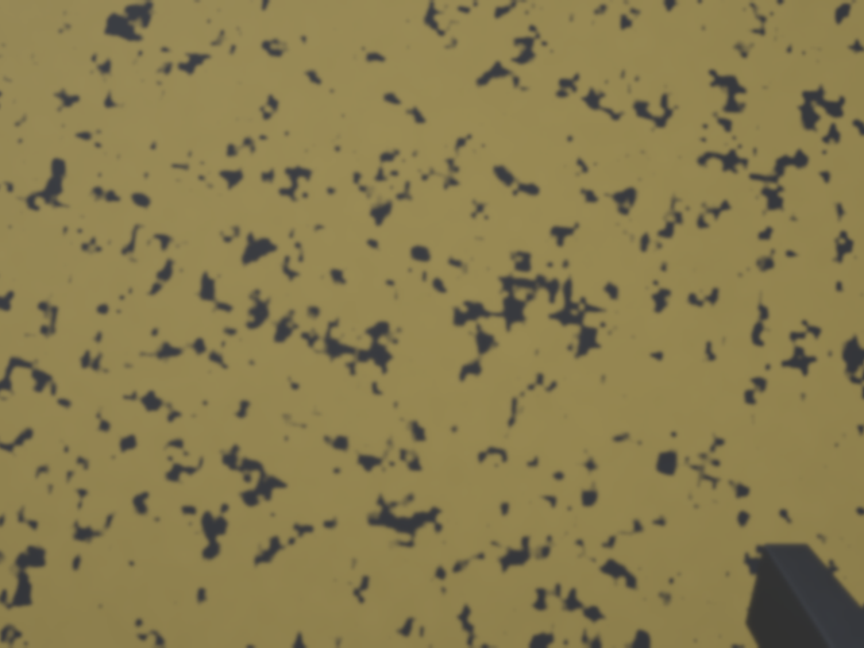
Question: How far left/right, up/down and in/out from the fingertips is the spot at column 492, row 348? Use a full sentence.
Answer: In the end effector's own frame, reaching the spot at column 492, row 348 takes a move of 2.4 cm right, 1.2 cm up and 4.0 cm forward.

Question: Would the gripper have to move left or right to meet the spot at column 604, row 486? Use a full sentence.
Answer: The spot at column 604, row 486 lies to the gripper's right.

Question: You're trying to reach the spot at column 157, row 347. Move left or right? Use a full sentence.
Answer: From the hand's current position, the spot at column 157, row 347 is to the left.

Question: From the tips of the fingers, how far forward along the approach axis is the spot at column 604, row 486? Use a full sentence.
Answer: Along the tool axis, the spot at column 604, row 486 sits beyond the tool tip by 3.0 cm.

